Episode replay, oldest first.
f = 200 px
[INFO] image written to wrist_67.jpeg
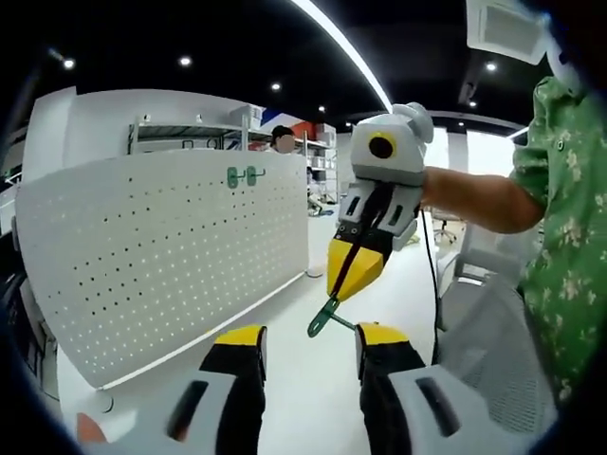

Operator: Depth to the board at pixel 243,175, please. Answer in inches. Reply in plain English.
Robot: That's 15.6 inches.
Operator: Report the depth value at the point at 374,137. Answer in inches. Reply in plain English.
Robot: Around 6.1 inches.
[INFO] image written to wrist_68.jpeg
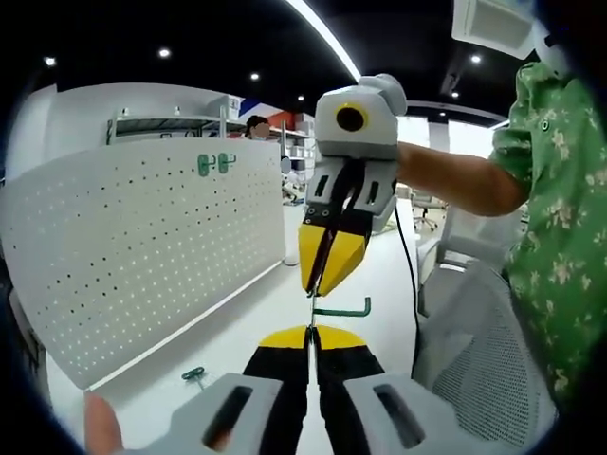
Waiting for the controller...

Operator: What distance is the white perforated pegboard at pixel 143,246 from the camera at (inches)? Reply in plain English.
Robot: The depth is 9.8 inches.
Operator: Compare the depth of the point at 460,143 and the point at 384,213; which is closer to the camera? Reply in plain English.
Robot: The point at 384,213, I think.
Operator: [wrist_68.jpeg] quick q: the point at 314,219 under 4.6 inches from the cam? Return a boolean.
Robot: false
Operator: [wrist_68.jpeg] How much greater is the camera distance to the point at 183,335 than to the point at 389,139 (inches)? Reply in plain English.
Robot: By about 6.5 inches.
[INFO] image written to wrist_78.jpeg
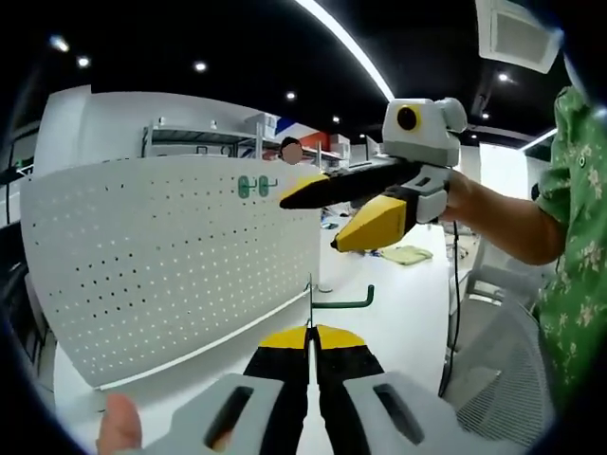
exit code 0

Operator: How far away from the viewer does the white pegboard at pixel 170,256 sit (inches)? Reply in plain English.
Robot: Its depth is about 10.6 inches.
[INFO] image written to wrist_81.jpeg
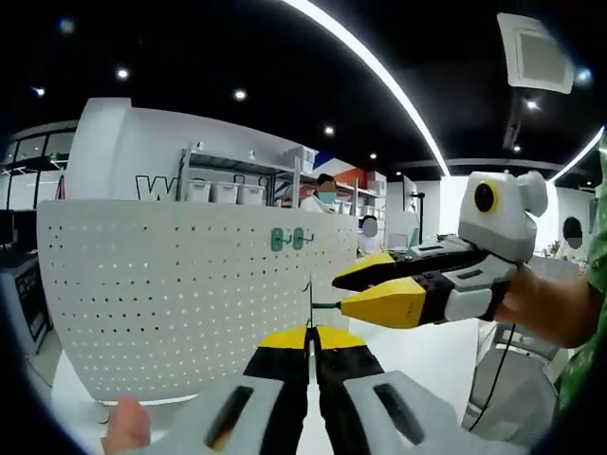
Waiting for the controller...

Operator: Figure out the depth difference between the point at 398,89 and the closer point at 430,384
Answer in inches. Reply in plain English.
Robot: The point at 398,89 is farther by 49.7 inches.
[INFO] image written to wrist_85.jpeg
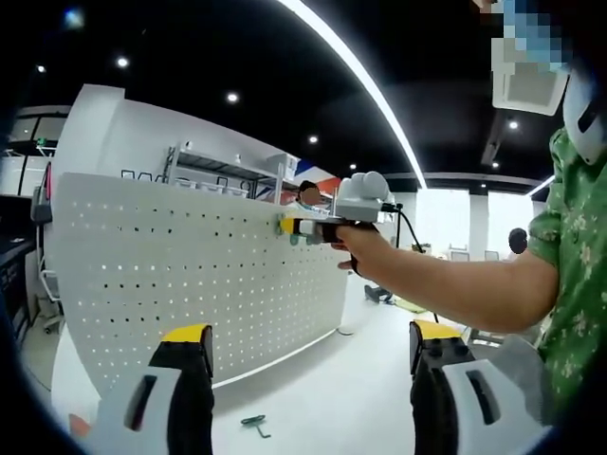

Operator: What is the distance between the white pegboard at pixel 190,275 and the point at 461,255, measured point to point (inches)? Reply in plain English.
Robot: roughly 179.3 inches
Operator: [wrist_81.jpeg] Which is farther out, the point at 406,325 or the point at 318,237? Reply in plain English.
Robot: The point at 318,237, I'd say.
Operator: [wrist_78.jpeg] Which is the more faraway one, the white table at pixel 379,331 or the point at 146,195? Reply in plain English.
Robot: The white table at pixel 379,331, by depth.
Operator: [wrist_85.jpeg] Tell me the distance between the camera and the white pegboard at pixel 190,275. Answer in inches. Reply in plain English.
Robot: The camera is 10.2 inches from the white pegboard at pixel 190,275.
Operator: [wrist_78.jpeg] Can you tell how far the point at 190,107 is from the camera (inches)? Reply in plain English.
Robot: Somewhere near 82.1 inches.
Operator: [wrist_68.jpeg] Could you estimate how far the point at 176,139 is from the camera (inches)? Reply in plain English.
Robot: The camera is 10.8 inches from the point at 176,139.
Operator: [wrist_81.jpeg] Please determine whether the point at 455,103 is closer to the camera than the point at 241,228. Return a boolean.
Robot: false
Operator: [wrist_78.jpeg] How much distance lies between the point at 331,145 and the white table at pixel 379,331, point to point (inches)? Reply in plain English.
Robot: Around 206.1 inches.
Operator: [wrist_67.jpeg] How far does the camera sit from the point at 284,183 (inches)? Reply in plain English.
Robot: Estimated at 20.2 inches.
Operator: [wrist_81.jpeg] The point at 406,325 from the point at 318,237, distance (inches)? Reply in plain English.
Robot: Somewhere around 13.7 inches.
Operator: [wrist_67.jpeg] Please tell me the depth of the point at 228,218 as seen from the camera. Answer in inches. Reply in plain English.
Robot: It's about 15.0 inches away.
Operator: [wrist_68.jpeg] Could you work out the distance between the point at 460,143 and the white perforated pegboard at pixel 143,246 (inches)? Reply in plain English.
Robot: approx 242.2 inches
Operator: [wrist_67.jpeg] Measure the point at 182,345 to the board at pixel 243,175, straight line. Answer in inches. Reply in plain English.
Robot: 14.9 inches
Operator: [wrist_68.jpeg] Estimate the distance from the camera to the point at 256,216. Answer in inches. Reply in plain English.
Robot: Its depth is about 20.0 inches.
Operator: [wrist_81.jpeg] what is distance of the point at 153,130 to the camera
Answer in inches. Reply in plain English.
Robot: Looks like 69.9 inches.
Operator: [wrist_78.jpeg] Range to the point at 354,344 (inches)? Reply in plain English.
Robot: 3.1 inches.
